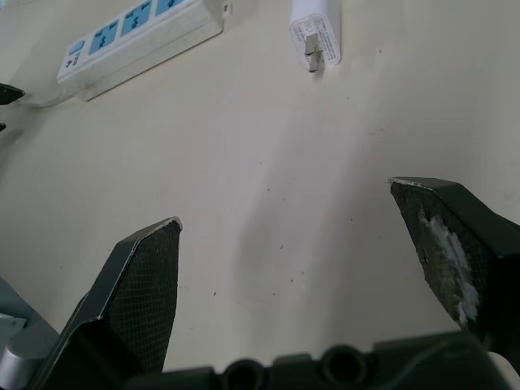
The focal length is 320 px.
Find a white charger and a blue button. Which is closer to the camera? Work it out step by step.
White charger: pixel (314, 28), depth ≈ 16.5 cm
Blue button: pixel (78, 45), depth ≈ 28.9 cm
Depths: 16.5 < 28.9
Answer: white charger
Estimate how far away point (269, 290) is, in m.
0.144
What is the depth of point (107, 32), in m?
0.273
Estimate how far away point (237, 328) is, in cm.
14.3
